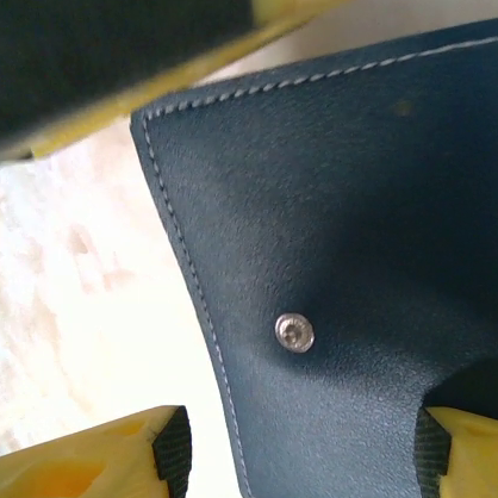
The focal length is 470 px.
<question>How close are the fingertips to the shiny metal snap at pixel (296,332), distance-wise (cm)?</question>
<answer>2 cm</answer>
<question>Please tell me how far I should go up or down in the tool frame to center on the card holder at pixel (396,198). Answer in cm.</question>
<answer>Up by 4 cm</answer>
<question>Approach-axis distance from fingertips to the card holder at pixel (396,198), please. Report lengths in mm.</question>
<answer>13 mm</answer>
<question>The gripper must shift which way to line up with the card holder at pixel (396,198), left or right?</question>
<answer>Right</answer>
